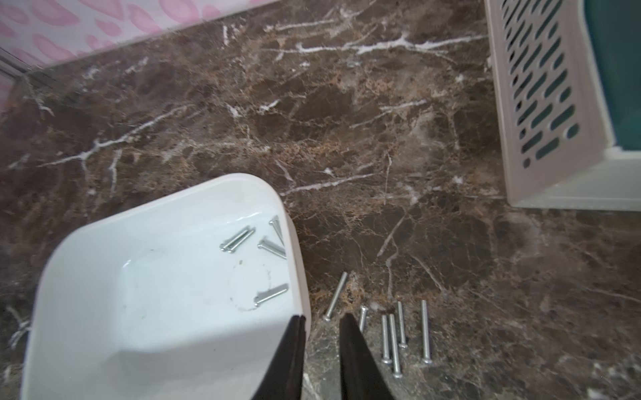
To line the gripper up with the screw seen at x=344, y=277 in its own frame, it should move 2.3 cm to the right and 6.5 cm down.
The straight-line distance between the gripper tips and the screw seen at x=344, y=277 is 11.7 cm.
